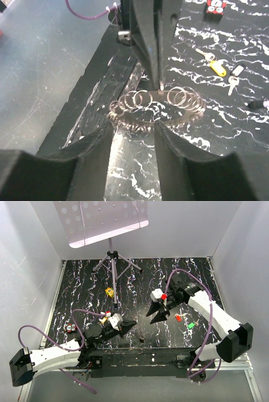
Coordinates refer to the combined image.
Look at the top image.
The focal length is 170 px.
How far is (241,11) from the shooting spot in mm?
481

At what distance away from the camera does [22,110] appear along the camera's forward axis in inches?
16.43

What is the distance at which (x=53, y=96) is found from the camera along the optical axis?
425 millimetres

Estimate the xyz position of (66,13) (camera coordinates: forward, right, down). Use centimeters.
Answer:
(53.1, -22.3, -28.8)

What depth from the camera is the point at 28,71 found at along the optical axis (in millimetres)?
460

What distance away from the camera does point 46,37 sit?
0.500 metres

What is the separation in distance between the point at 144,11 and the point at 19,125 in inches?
16.09

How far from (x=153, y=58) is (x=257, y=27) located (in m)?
0.456

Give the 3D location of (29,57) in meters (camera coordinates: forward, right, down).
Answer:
(0.478, -0.307, -0.132)

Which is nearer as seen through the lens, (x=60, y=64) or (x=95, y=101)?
(x=95, y=101)

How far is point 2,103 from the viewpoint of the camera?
1.408 ft

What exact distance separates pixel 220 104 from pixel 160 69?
0.267 m

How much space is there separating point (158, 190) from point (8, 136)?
0.374 meters

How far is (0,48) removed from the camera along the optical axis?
0.500 m

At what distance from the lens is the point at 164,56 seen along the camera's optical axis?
0.181 m

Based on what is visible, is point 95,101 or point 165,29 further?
point 95,101

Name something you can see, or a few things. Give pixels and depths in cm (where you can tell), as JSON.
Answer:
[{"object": "yellow key", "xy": [217, 67], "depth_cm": 41.4}, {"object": "silver key", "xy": [233, 79], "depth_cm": 40.5}, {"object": "keyring", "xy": [157, 110]}]
